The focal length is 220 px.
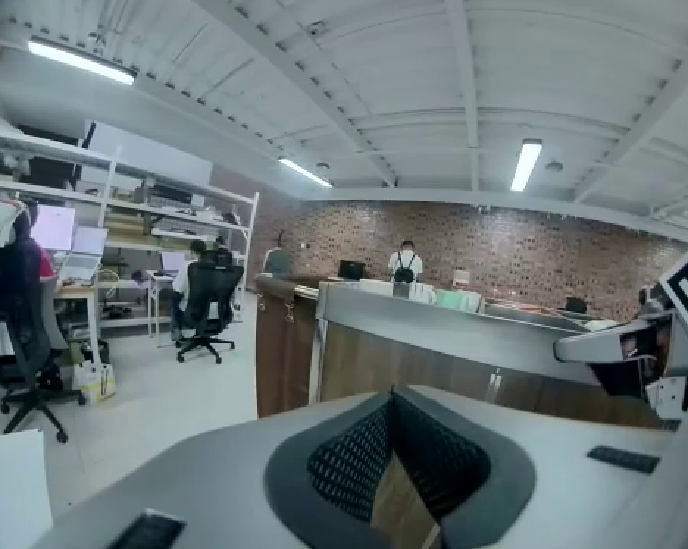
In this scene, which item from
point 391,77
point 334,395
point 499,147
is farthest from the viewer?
point 499,147

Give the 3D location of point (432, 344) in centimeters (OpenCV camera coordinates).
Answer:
(14.6, 11.8, 34.0)

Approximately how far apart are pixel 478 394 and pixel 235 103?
11.316ft

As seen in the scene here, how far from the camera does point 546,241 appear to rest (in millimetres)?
2517

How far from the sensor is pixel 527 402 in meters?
0.246

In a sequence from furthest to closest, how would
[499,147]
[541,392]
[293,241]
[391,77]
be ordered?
1. [293,241]
2. [499,147]
3. [391,77]
4. [541,392]

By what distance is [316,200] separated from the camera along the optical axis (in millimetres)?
4823

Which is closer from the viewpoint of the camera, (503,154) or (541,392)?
(541,392)

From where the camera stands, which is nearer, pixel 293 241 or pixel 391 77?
pixel 391 77

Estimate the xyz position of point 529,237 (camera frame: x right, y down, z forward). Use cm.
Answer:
(280.7, -60.9, 265.7)

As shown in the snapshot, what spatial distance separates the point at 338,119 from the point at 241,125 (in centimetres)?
153.3

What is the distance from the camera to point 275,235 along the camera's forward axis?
213.10 inches

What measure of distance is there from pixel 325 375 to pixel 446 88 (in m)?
2.414

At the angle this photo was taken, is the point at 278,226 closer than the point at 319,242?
No

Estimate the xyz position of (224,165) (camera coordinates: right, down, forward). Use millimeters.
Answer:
(-1955, -1724, 3280)

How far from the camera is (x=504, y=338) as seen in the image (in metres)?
0.272

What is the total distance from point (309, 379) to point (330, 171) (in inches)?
166.68

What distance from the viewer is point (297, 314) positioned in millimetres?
550

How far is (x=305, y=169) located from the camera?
3232mm

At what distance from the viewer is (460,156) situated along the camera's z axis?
261.1 cm

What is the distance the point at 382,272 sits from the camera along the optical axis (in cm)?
392.0

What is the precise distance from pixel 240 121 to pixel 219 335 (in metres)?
2.857

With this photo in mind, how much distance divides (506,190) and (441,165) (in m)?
1.134
